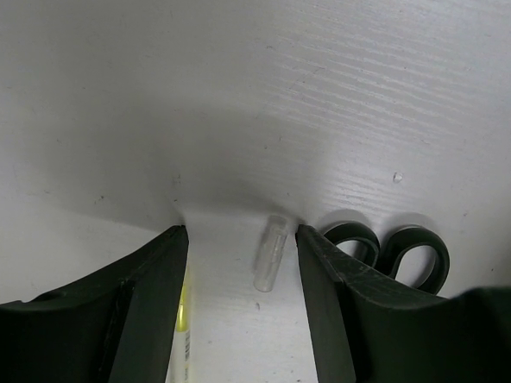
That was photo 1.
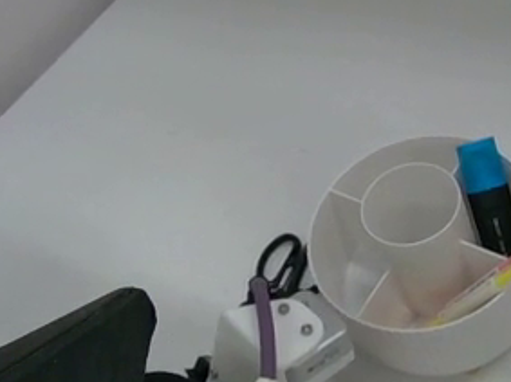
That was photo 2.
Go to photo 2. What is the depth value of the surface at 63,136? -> 803 millimetres
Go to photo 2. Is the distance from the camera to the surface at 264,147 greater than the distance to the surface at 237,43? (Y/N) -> N
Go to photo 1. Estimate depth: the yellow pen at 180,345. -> 184 millimetres
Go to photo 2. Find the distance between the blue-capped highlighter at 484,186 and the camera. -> 438 millimetres
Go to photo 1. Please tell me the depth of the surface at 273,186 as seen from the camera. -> 138 millimetres
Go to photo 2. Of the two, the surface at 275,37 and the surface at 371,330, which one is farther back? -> the surface at 275,37
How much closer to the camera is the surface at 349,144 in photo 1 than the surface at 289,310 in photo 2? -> 235 millimetres
